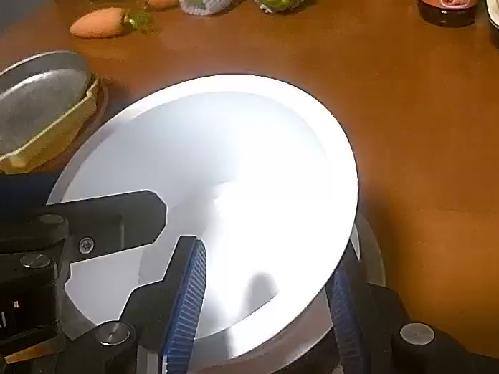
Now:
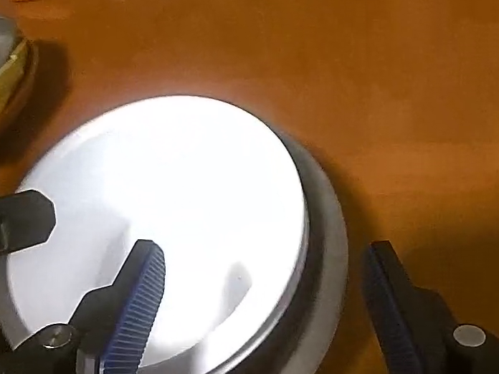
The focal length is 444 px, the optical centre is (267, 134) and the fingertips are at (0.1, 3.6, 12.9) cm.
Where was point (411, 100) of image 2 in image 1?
[440, 173]
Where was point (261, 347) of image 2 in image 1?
[298, 361]
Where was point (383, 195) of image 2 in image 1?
[408, 255]
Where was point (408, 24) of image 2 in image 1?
[443, 104]
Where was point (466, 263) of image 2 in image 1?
[474, 315]
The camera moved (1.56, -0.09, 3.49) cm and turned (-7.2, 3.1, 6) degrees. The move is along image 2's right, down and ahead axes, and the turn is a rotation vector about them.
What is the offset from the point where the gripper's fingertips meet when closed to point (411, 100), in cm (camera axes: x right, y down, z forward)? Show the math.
In image 1: (440, 173)
Lens distortion: too large to triangulate
Depth ≈ 22.7 cm
Right of the camera ≈ 7.6 cm
Down from the camera ≈ -1.8 cm
Offset = (right, down, depth) − fingertips = (7.6, -1.8, 22.7) − (0.1, 3.6, 12.9) = (7.5, -5.4, 9.8) cm
Is that point where the fingertips would close? no
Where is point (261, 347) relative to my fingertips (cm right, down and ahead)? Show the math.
In image 1: (298, 361)
Lens distortion: too large to triangulate
Depth ≈ 11.0 cm
Right of the camera ≈ -0.2 cm
Down from the camera ≈ 5.7 cm
Offset = (right, down, depth) − fingertips = (-0.2, 5.7, 11.0) − (0.1, 3.6, 12.9) = (-0.3, 2.1, -1.9) cm
Is that point where the fingertips would close? maybe
